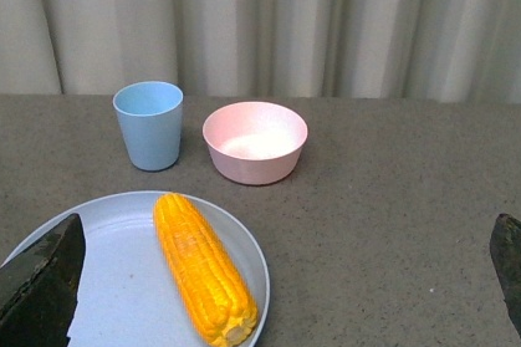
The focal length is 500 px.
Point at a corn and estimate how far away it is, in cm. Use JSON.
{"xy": [219, 302], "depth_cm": 35.7}
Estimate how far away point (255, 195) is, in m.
0.536
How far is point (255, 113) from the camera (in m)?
0.627
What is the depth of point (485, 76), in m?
0.731
